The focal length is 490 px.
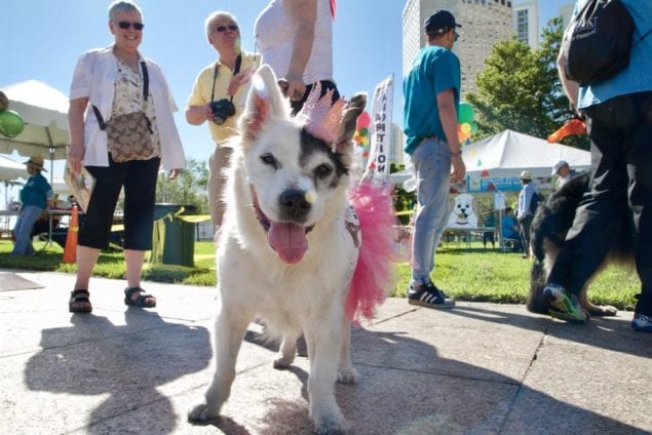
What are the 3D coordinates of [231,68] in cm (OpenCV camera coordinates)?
(-76, -120, 391)

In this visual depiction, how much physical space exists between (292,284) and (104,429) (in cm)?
81

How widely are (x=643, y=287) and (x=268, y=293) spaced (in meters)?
2.63

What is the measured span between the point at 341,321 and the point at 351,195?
0.97m

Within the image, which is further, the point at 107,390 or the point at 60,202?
the point at 60,202

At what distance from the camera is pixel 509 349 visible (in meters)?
2.82

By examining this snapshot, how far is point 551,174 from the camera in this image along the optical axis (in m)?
14.8

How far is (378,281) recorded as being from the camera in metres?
2.52

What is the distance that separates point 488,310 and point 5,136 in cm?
1090

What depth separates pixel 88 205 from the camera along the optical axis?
3.81 metres

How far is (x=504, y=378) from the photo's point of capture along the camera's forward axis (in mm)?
2299

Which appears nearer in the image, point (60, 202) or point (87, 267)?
point (87, 267)

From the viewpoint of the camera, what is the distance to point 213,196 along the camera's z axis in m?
3.92

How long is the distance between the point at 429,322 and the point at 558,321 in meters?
0.94

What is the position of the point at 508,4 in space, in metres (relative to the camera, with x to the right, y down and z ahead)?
(17.57, -20.48, 46.84)

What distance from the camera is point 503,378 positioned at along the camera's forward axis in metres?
2.30

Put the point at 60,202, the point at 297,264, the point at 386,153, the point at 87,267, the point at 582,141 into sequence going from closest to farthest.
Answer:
the point at 297,264
the point at 87,267
the point at 386,153
the point at 60,202
the point at 582,141

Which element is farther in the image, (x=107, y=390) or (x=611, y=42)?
(x=611, y=42)

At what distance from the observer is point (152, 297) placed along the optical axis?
13.5ft

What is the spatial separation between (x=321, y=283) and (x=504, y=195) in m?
15.7

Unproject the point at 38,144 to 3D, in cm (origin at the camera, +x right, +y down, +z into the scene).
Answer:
(-746, -190, 1264)

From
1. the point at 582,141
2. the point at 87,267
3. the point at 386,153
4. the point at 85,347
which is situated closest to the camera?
the point at 85,347

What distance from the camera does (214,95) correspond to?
3871mm
